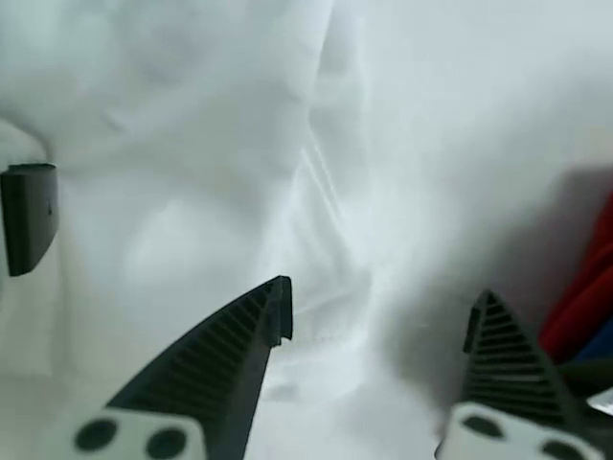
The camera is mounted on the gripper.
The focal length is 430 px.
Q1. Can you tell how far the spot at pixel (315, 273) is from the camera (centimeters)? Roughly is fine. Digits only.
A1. 18

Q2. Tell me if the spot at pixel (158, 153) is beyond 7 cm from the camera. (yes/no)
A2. Yes

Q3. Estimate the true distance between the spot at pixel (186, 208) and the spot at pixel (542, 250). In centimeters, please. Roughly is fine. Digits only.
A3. 14

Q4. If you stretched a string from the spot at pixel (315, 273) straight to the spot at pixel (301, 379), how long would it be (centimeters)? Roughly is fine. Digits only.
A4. 5

